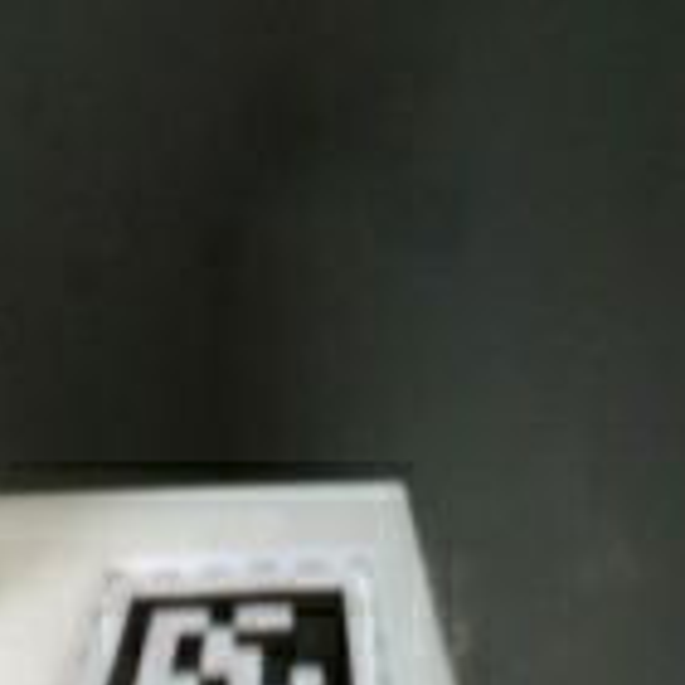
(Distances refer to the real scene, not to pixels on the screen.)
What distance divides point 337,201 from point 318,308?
0.01m

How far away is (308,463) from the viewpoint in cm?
13.5

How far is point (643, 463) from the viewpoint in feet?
0.46

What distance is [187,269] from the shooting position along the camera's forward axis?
128mm

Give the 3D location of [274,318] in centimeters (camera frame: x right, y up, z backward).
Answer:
(-1.2, 0.2, -13.0)

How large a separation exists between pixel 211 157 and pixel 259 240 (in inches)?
0.43

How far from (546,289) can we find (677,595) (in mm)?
43

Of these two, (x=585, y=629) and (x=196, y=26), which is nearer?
(x=196, y=26)

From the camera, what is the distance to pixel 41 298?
127 mm

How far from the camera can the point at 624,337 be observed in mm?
134

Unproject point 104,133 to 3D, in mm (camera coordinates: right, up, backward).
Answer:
(-39, 19, -123)

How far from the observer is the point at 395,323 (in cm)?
13.2

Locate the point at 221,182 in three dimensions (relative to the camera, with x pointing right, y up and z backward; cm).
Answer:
(-2.0, 1.5, -12.6)

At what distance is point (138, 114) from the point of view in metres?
0.12

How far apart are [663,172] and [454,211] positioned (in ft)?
0.11

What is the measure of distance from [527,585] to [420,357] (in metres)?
0.03

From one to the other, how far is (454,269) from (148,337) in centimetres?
5.2

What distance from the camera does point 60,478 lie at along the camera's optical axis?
134 millimetres

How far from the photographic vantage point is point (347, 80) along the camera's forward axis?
12.4cm
